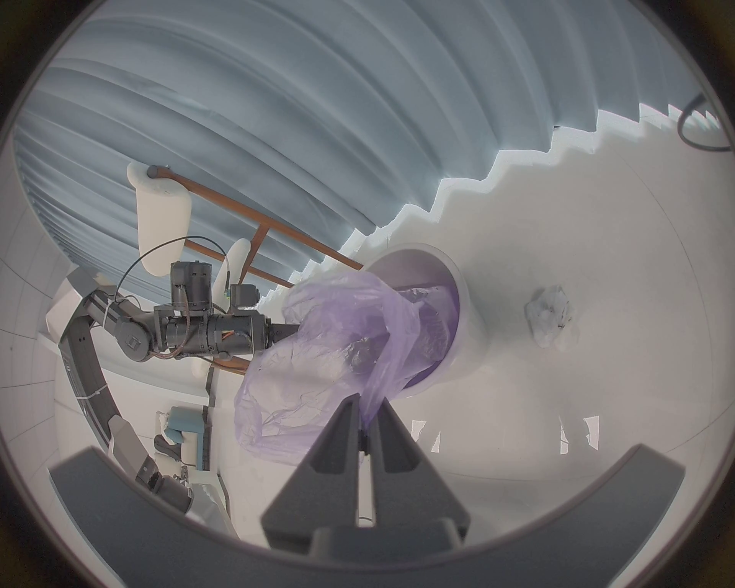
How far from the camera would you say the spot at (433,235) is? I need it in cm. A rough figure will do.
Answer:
57 centimetres
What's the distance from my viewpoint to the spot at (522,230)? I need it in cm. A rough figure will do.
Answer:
38 centimetres
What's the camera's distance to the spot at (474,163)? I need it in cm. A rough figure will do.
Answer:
46 centimetres
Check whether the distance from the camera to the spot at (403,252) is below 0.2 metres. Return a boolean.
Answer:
false
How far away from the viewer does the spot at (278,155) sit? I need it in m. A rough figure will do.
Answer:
0.47 metres
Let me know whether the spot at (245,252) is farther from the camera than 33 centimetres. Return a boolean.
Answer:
true
